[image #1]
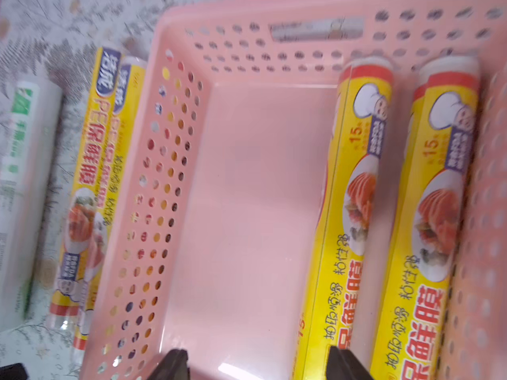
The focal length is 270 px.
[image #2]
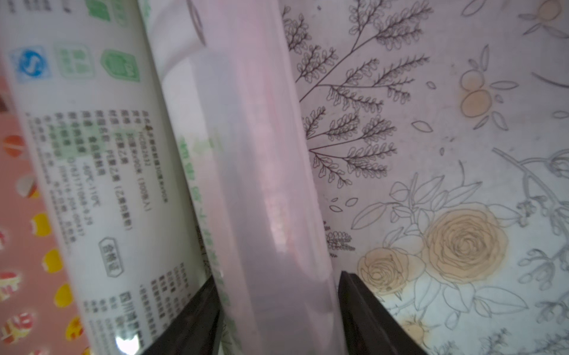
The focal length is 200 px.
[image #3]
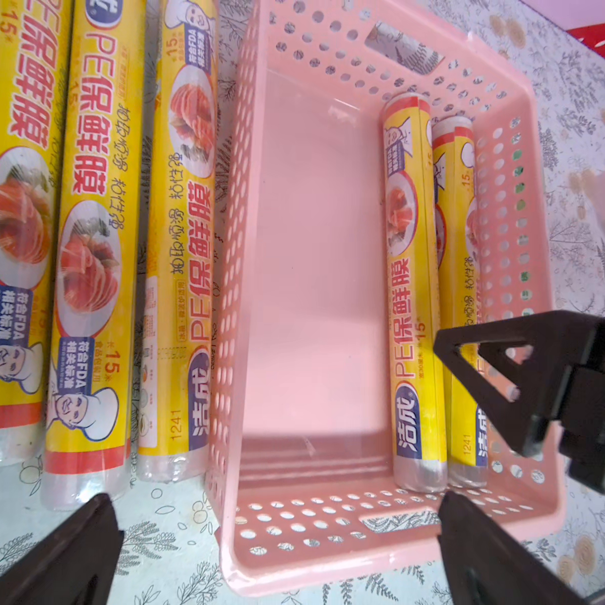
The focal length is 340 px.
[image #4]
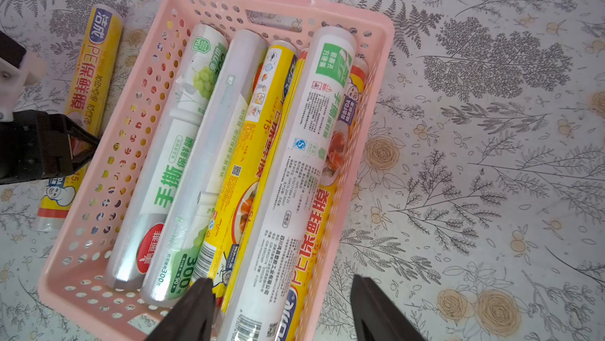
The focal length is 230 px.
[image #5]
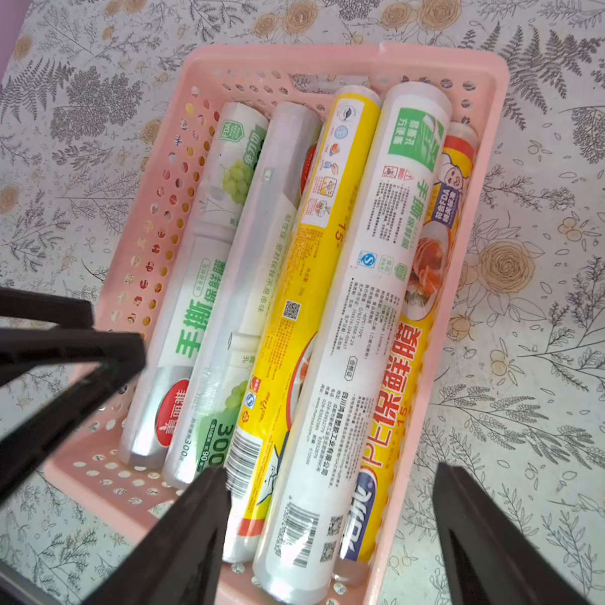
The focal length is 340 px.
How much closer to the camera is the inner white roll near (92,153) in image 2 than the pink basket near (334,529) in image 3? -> 121mm
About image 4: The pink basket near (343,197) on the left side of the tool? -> no
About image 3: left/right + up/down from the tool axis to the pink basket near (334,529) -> right 28mm / down 97mm
